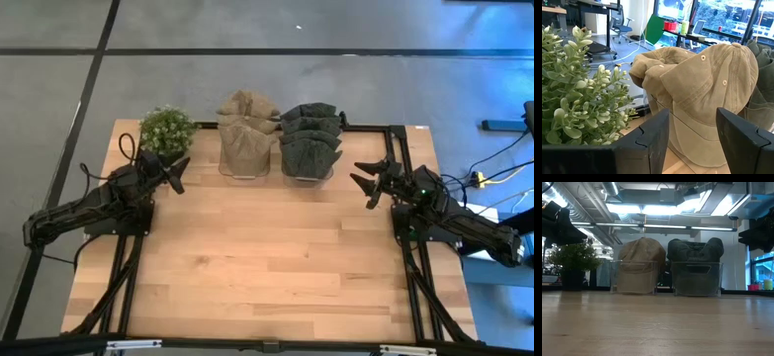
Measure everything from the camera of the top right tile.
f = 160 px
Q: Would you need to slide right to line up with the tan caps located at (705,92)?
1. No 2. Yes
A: 2
